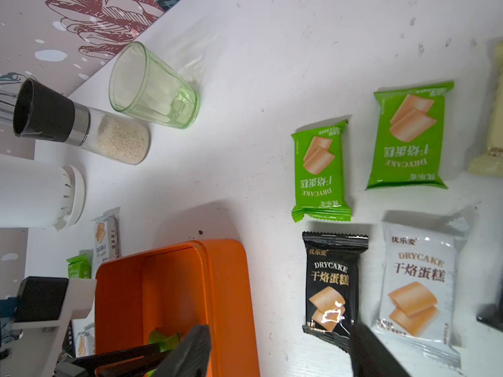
<question>How far sideways must you move the gripper to be aligned with the black cookie packet at column 332, row 250? Reply in plain English.</question>
<answer>Looks like 4.5 centimetres to the right.</answer>
<question>Still short of the green cookie packet at column 410, row 128 after the jaws advance 6 centimetres straight ahead?</question>
<answer>Yes.</answer>
<question>In this image, is the orange tray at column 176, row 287 less than 40 centimetres from the tips of the fingers?</question>
<answer>Yes.</answer>
<question>remaining end effector advance to the black cookie packet at column 332, row 250? Reply in plain English.</question>
<answer>9.2 centimetres ahead.</answer>
<question>Is the green cookie packet at column 410, row 128 on the gripper's right or left side? Reply in plain English.</question>
<answer>Right, that's it.</answer>
